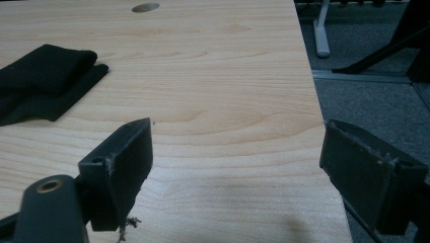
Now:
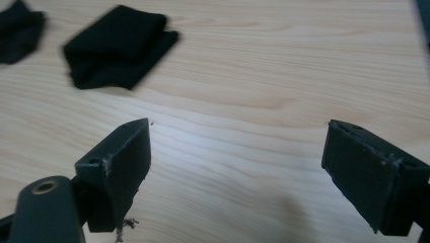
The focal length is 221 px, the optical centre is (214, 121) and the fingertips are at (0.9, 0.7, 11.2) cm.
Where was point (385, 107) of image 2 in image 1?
[280, 108]
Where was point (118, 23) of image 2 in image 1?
[41, 60]
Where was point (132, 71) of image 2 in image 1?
[55, 103]
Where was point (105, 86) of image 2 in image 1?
[26, 120]
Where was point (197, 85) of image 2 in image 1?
[120, 109]
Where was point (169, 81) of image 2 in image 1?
[94, 108]
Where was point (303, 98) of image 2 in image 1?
[214, 109]
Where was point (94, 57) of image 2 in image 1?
[14, 93]
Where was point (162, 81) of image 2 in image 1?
[87, 109]
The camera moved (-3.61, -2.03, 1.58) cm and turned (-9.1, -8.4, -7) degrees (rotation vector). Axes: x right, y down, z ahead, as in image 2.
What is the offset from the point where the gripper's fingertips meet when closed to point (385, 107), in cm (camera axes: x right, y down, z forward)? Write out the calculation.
Match in image 1: (280, 108)
Lens distortion: small
Without the rotation = (280, 108) rotated by (9.1, 8.4, 7) degrees = (322, 81)
Parallax in x = 322 - 385 = -63 px
Pixels from centre = 322 - 214 = 108 px
Depth = (focal length * move right - pixels from centre * move ahead) / parallax = (221 * (-3.61) - 108 * 1.58) / (-63) = (-797.81 - 170.64) / (-63) = -968.45 / (-63) = 15.4 cm
Right of the camera ~ 12.1 cm
Down from the camera ~ -0.9 cm
From the fingertips = (right, down, depth) - fingertips = (12.1, -0.9, 15.4) - (0.9, 0.7, 11.2) = (11.2, -1.6, 4.2) cm
Between the fingers? no
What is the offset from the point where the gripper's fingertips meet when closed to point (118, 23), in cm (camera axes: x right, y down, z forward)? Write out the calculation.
Match in image 1: (41, 60)
Lens distortion: small
Without the rotation = (41, 60) rotated by (9.1, 8.4, 7) degrees = (90, 10)
Parallax in x = 90 - 118 = -28 px
Pixels from centre = 90 - 214 = -124 px
Depth = (focal length * move right - pixels from centre * move ahead) / parallax = (221 * (-3.61) - (-124) * 1.58) / (-28) = (-797.81 - (-195.92)) / (-28) = -601.89 / (-28) = 21.5 cm
Right of the camera ~ -9.5 cm
Down from the camera ~ -9.6 cm
From the fingertips = (right, down, depth) - fingertips = (-9.5, -9.6, 21.5) - (0.9, 0.7, 11.2) = (-10.4, -10.3, 10.3) cm
Between the fingers? no
